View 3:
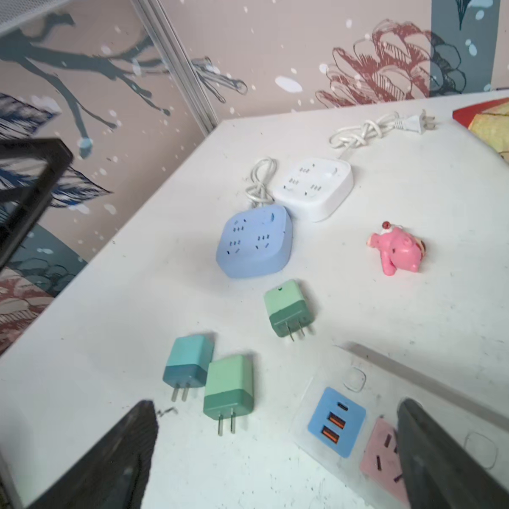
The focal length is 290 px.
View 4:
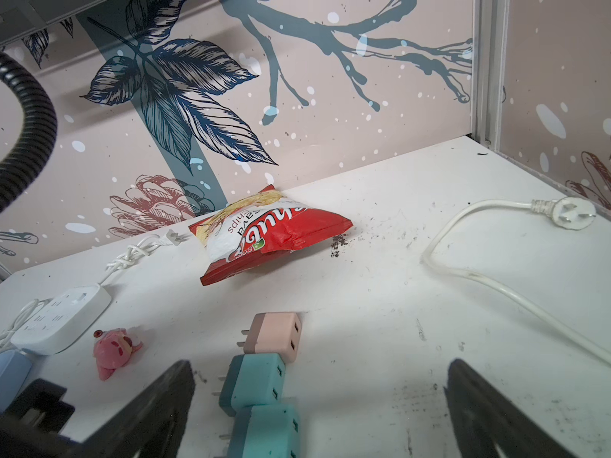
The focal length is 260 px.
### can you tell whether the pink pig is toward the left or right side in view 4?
left

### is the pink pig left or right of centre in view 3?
right

